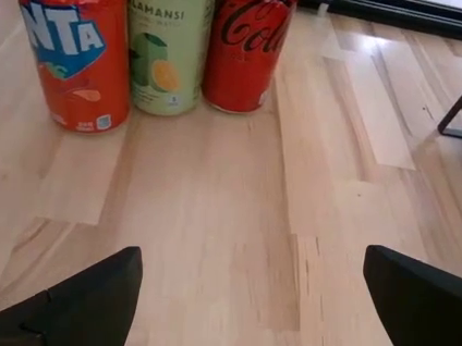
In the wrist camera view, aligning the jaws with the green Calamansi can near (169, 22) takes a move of 0.049 m to the left and 0.085 m up.
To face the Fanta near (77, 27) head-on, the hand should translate 0.100 m to the left and 0.078 m up.
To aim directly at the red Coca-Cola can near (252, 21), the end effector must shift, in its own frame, up.
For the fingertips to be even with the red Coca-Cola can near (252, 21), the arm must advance 0.198 m.
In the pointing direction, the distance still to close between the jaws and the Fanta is 0.142 m.
